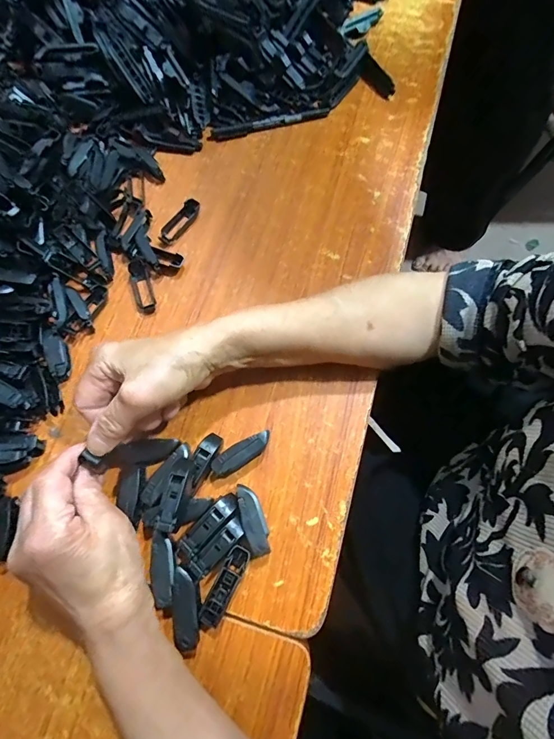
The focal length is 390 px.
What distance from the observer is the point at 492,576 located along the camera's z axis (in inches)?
9.91

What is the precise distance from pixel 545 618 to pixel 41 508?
30.4 centimetres

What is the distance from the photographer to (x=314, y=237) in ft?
1.314

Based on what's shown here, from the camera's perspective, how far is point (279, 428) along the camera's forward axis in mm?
337

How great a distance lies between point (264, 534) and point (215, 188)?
1.165ft

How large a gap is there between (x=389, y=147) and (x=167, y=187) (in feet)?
0.826

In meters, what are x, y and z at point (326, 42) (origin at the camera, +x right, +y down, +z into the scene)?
(0.057, -0.383, 0.451)

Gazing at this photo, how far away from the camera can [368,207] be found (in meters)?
0.409

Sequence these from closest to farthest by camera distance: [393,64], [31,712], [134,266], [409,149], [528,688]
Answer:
[528,688] → [31,712] → [134,266] → [409,149] → [393,64]

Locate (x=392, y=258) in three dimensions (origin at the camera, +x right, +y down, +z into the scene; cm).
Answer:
(11.5, -11.1, 38.5)

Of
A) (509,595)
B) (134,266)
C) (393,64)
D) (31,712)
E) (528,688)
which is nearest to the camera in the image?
(528,688)

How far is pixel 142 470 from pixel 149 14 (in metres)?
0.477

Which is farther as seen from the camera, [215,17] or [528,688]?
[215,17]

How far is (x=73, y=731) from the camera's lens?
11.01 inches

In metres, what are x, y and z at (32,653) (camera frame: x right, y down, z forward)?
(-0.187, 0.217, 0.295)

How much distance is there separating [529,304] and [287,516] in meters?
0.234

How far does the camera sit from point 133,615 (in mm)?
254

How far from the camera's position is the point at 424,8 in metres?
0.498

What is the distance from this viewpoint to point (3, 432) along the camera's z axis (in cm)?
33.1

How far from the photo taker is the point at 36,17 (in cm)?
44.5

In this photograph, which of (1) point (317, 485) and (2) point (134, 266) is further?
(2) point (134, 266)

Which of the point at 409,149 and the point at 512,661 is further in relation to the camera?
the point at 409,149

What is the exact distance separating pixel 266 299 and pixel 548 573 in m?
0.296
